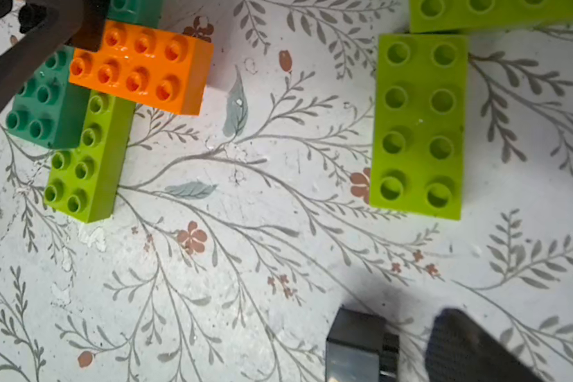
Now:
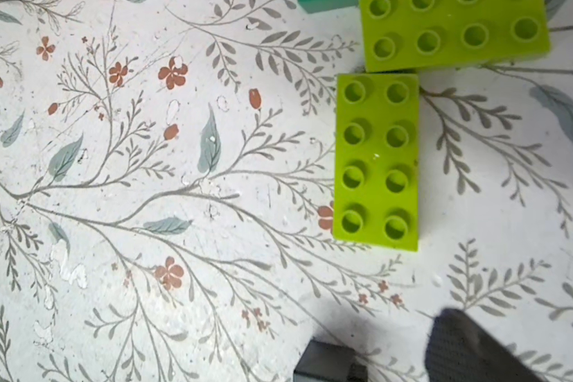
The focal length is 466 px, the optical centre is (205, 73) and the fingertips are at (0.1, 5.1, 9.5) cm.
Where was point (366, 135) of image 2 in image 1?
[409, 99]
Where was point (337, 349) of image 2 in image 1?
[368, 318]
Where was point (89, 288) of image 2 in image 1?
[108, 251]
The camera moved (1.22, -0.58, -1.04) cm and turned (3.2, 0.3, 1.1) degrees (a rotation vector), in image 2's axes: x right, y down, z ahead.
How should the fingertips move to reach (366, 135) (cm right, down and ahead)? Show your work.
In image 1: (409, 99)
Lens distortion: small
With the camera's turn undone = (409, 99) rotated by (-3.2, -0.3, -1.1) degrees = (408, 121)
Shift in x = 408 - 366 = 42 px
Pixels from centre = 408 - 205 = 203 px
Depth = (focal length * move right - pixels from centre * move ahead) / shift = (466 * 1.22 - 203 * (-1.04)) / 42 = (568.52 - (-211.12)) / 42 = 779.64 / 42 = 18.6 cm
Right of the camera ≈ 6.4 cm
Down from the camera ≈ 2.3 cm
From the fingertips = (right, down, depth) - fingertips = (6.4, 2.3, 18.6) - (0.1, 5.1, 9.5) = (6.3, -2.8, 9.1) cm
Would the fingertips close on that exact spot? no
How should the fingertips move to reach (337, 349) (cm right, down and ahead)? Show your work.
In image 1: (368, 318)
Lens distortion: small
With the camera's turn undone = (368, 318) rotated by (-3.2, -0.3, -1.1) degrees = (375, 348)
Shift in x = 375 - 337 = 38 px
Pixels from centre = 375 - 205 = 170 px
Depth = (focal length * move right - pixels from centre * move ahead) / shift = (466 * 1.22 - 170 * (-1.04)) / 38 = (568.52 - (-176.8)) / 38 = 745.32 / 38 = 19.6 cm
Right of the camera ≈ 5.6 cm
Down from the camera ≈ 10.9 cm
From the fingertips = (right, down, depth) - fingertips = (5.6, 10.9, 19.6) - (0.1, 5.1, 9.5) = (5.5, 5.8, 10.1) cm
Would the fingertips close on that exact spot? no
